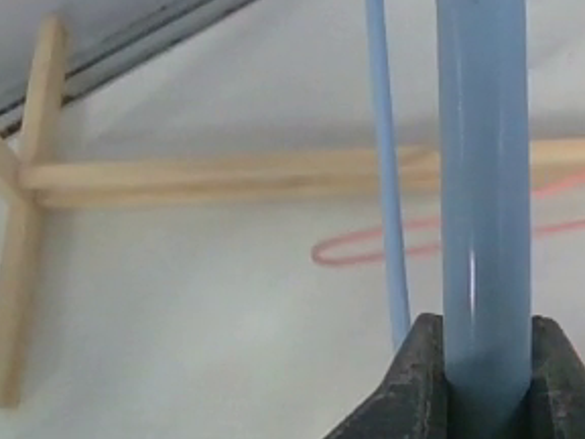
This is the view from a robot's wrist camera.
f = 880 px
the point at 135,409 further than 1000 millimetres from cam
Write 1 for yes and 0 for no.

0

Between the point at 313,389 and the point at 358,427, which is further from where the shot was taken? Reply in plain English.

Looks like the point at 313,389.

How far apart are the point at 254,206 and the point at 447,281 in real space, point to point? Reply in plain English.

Around 509 millimetres, point to point.

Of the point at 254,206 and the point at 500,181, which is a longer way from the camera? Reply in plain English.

The point at 254,206.

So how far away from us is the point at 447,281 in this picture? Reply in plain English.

Looks like 104 millimetres.

